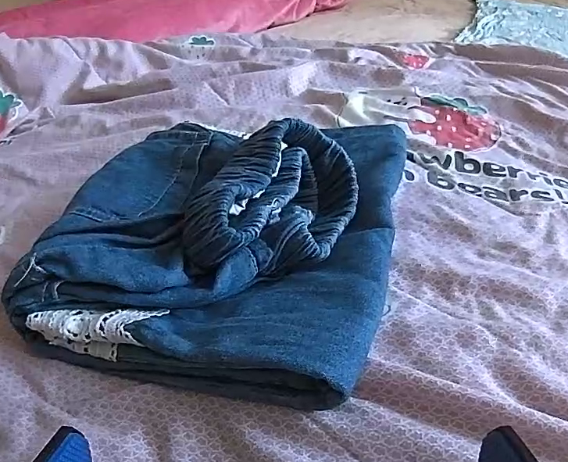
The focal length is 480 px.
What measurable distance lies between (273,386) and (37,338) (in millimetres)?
132

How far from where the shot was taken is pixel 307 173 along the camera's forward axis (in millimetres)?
277

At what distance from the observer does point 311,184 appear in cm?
27.4

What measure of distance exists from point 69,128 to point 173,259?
352 mm

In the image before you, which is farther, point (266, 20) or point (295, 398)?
point (266, 20)

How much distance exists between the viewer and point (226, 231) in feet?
0.718

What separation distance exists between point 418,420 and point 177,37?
2.211 feet

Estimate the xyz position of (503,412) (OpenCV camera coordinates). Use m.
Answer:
(0.085, 0.067, 0.161)

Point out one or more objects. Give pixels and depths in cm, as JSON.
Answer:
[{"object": "lilac strawberry-print duvet", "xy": [554, 352], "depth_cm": 18.7}]

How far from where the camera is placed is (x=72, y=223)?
23.9 centimetres

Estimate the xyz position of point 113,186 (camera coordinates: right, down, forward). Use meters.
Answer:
(-0.101, -0.028, 0.274)

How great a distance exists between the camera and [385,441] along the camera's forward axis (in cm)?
16.4

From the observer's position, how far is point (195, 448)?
17.7 centimetres

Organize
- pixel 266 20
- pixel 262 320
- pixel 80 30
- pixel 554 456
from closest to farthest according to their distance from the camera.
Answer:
pixel 554 456 → pixel 262 320 → pixel 80 30 → pixel 266 20

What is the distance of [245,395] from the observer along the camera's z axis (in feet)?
0.615

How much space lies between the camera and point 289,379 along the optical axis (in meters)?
0.175

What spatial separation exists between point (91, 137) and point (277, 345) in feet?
1.262
